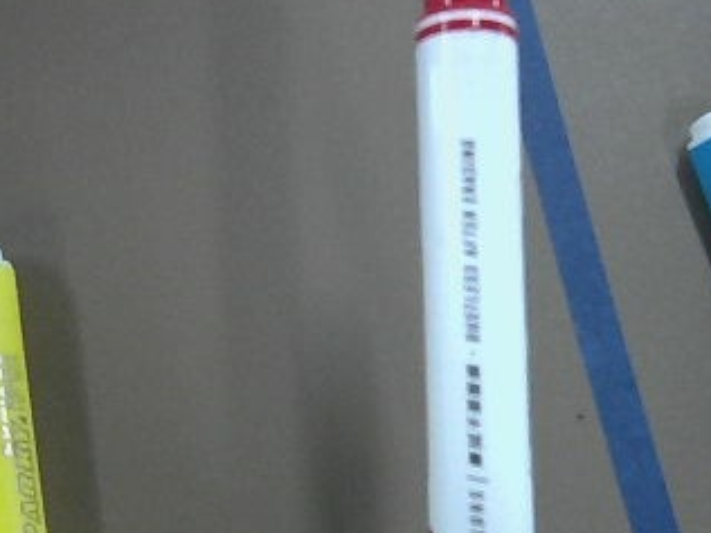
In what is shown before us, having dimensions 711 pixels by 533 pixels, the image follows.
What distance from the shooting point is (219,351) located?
0.228 meters

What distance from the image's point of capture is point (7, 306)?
0.726 ft

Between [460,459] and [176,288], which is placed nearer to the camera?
[460,459]

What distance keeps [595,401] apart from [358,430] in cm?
5.1

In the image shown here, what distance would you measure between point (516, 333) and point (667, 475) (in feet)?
0.325

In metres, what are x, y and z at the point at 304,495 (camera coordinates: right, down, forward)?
(-0.011, 0.049, 0.222)

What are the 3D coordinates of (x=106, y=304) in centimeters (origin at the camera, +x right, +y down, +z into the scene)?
(-5.4, 0.8, 23.1)

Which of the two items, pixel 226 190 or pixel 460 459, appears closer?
pixel 460 459

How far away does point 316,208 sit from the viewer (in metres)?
0.233

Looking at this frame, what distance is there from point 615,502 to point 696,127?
3.31 inches

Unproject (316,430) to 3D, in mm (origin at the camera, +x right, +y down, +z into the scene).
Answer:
(-8, 35, 224)

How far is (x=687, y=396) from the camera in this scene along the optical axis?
0.223 m

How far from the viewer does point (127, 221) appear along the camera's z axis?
0.234m

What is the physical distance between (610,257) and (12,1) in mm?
148

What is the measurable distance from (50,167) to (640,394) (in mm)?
139

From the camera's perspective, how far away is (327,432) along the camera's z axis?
0.735 feet

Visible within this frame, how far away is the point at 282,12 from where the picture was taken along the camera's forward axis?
0.242 meters

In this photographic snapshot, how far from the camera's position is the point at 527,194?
0.233m

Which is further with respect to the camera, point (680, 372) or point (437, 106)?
point (680, 372)

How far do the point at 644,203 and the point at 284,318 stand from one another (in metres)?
0.084

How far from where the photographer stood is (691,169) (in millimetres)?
233
